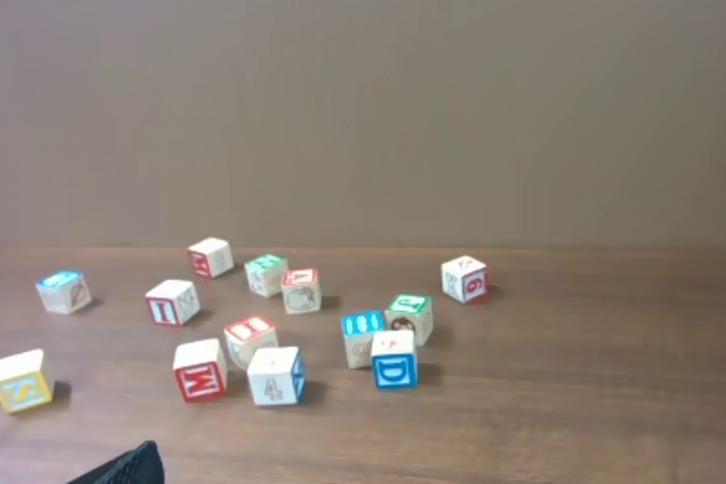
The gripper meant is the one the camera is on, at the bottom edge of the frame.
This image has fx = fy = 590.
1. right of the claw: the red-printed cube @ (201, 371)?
nope
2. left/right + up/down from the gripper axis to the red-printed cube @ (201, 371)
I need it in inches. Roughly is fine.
left 7 in, then down 7 in
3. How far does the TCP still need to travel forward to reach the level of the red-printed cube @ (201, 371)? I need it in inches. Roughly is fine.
11 in
